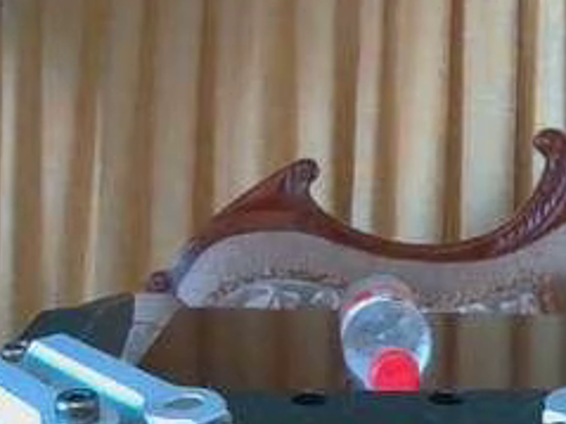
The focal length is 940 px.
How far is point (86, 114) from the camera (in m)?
2.654
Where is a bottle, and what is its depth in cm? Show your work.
Location: (382, 337)
Edges: (339, 335), (432, 335)
Size in pixels = 432 - 339 = 93 px
Real size ≈ 6.8 cm
Distance from the camera = focal length * real size / size in pixels = 940 * 6.8 / 93 = 68.7 cm
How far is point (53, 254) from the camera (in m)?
2.637
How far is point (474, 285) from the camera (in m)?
1.982
